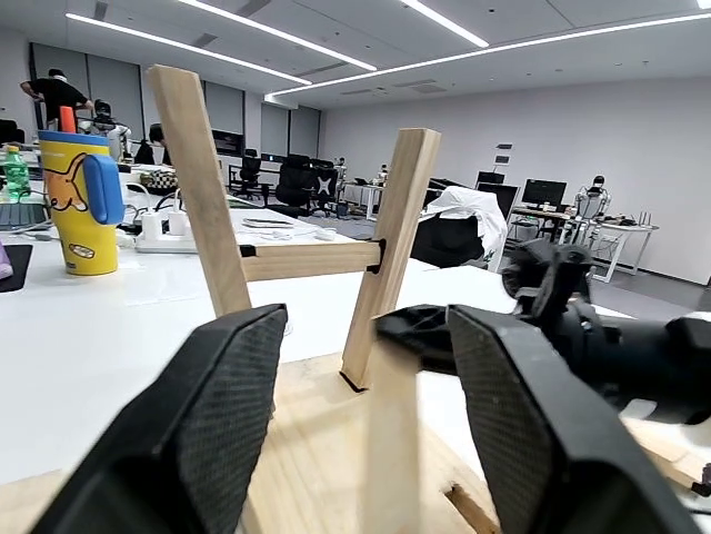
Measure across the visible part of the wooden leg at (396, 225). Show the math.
Actual span ≈ 21.6 cm
Opposite edges: (355, 387), (421, 130)
Span in the image = sqrt((421 - 355)^2 + (387 - 130)^2) = 265 px
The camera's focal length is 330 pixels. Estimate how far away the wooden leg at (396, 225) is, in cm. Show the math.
Distance = focal length * actual span / span in the image = 330 * 21.6 / 265 = 26.9 cm
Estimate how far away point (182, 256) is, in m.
0.695
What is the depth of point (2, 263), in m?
0.465
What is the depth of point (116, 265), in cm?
56.9
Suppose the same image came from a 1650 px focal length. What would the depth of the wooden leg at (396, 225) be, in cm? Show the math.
Distance = focal length * actual span / span in the image = 1650 * 21.6 / 265 = 134.5 cm
